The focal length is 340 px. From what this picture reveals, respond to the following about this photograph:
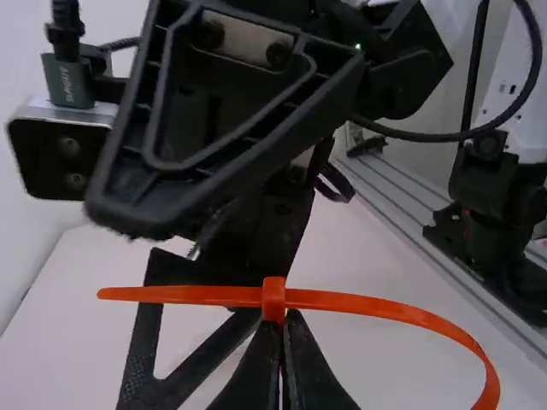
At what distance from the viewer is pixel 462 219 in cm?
48.0

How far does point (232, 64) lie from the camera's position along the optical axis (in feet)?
0.323

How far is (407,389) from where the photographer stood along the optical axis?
1.132 feet

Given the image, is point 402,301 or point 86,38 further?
point 86,38

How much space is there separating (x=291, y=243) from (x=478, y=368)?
326 millimetres

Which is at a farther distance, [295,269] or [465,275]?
[295,269]

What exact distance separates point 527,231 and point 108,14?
80.2cm

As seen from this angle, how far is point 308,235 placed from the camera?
620 millimetres

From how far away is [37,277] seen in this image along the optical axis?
2.226ft

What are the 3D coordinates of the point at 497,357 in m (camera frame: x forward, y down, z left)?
(0.356, 0.161, -0.234)

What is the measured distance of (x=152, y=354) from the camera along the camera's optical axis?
0.120 meters

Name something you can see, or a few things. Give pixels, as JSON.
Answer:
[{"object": "orange cable tie", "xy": [368, 304]}]

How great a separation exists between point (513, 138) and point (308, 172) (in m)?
0.286

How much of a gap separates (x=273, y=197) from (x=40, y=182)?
0.341 ft

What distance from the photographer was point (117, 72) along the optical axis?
71.0 centimetres

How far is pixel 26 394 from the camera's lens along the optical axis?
0.422 meters

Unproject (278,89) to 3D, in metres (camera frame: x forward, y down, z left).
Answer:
(0.099, -0.035, 0.001)

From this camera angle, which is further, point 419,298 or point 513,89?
point 419,298
